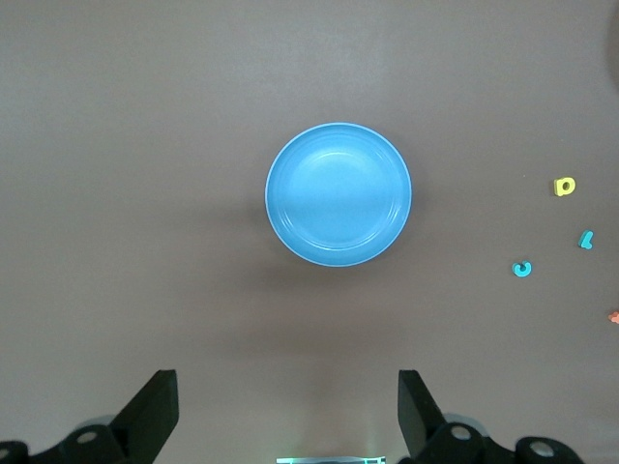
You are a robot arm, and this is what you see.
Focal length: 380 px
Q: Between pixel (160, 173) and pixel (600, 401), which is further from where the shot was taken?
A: pixel (600, 401)
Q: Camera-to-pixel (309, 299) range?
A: 57.1 cm
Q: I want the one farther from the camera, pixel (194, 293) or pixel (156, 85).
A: pixel (194, 293)
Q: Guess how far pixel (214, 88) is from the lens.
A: 48.9 cm
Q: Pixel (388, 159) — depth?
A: 50.1 cm
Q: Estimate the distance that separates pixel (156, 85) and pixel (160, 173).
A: 11.5 cm
